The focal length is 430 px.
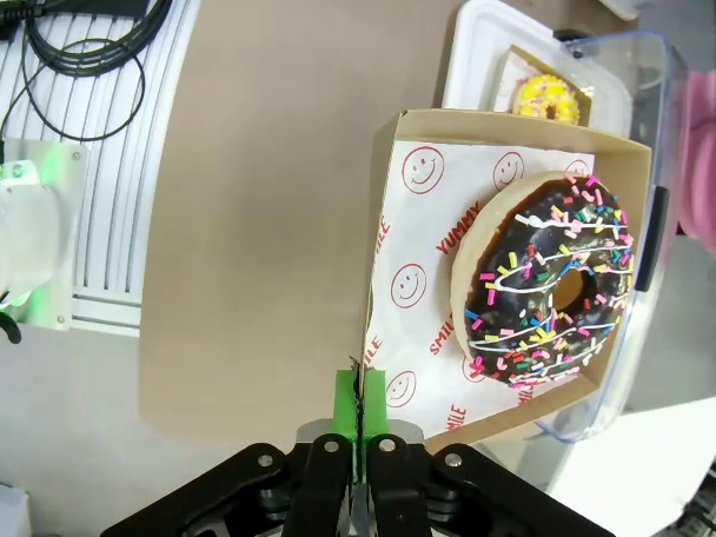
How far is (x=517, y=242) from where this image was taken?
0.476ft

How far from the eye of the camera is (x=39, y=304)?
442 mm

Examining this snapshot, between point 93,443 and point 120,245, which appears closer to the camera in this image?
point 120,245

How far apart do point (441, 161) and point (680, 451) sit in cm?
135.4

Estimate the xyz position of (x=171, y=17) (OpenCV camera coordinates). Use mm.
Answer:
(-230, -315, 429)

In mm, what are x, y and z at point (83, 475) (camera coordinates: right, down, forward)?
(-1047, 781, 1242)

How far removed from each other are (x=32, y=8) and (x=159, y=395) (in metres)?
0.506

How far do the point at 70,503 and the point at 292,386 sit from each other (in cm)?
157.8

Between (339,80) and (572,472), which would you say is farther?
(572,472)

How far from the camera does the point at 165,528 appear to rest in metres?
0.069

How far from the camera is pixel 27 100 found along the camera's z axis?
1.279ft

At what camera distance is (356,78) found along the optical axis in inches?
15.38

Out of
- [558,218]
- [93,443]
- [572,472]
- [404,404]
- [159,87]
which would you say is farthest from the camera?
[93,443]

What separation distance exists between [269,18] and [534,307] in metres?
0.352

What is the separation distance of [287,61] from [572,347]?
1.120 feet

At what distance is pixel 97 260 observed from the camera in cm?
47.6

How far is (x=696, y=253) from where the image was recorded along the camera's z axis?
2.012 meters

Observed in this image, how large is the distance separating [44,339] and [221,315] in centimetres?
115.6

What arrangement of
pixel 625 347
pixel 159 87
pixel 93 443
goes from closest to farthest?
pixel 625 347 < pixel 159 87 < pixel 93 443

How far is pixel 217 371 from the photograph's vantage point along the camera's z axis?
41.2 cm

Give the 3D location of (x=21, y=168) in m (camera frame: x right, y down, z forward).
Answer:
(-0.401, -0.123, 0.386)

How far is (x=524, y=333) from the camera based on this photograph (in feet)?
0.531

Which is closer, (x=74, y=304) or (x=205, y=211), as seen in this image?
(x=205, y=211)
